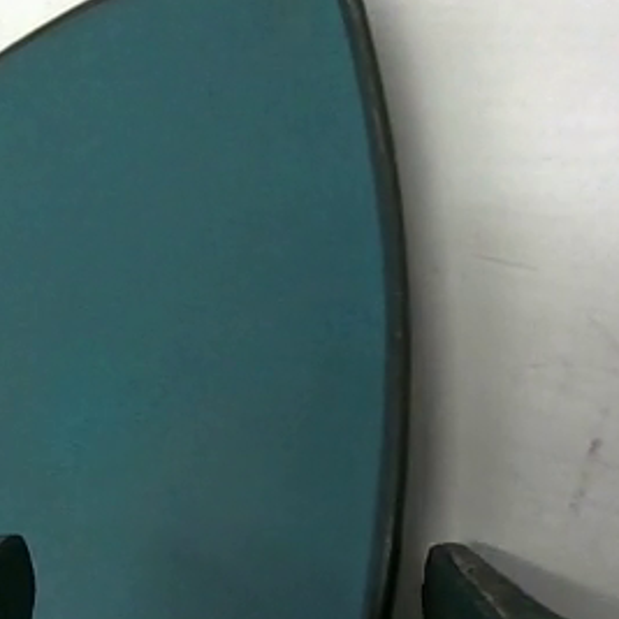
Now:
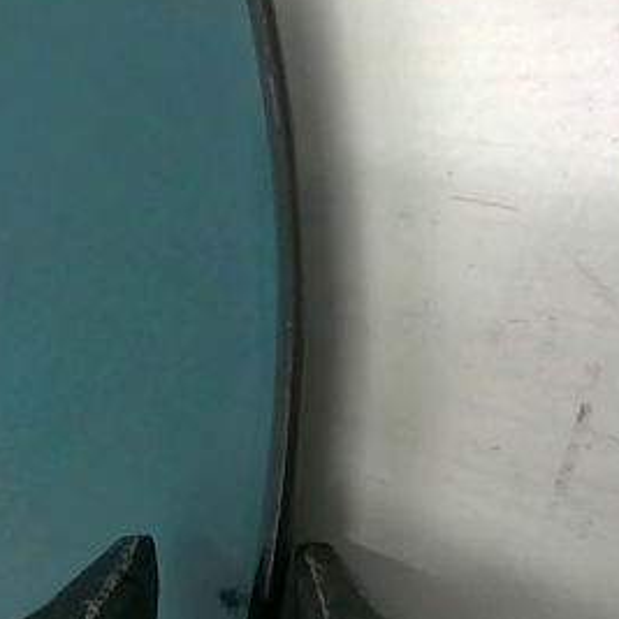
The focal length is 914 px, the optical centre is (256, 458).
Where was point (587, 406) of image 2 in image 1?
[598, 441]
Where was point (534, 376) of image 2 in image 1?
[551, 414]
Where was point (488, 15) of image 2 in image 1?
[515, 102]
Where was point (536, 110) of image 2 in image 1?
[557, 187]
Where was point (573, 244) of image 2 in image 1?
[588, 303]
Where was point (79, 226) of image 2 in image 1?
[128, 262]
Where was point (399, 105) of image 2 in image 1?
[432, 173]
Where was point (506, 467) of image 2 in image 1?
[525, 491]
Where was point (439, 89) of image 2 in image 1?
[469, 162]
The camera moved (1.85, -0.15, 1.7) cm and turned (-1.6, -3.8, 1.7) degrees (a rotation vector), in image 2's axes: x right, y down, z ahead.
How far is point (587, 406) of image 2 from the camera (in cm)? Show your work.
Match in image 1: (598, 441)
Lens distortion: small
Without the rotation = (598, 441) rotated by (1.6, 3.8, -1.7) degrees = (668, 403)
Disparity in x = 668 − 587 = 81 px
Pixels from centre = 668 − 256 = 412 px
Depth = (focal length × move right − pixels from centre × move ahead) / disparity = (914 × 1.85 − 412 × 1.7) / 81 = (1690.9 − 700.4) / 81 = 990.5 / 81 = 12.2 cm
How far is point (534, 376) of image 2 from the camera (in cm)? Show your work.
Match in image 1: (551, 414)
Lens distortion: small
Without the rotation = (551, 414) rotated by (1.6, 3.8, -1.7) degrees = (618, 377)
Disparity in x = 618 − 534 = 84 px
Pixels from centre = 618 − 256 = 362 px
Depth = (focal length × move right − pixels from centre × move ahead) / disparity = (914 × 1.85 − 362 × 1.7) / 84 = (1690.9 − 615.4) / 84 = 1075.5 / 84 = 12.8 cm
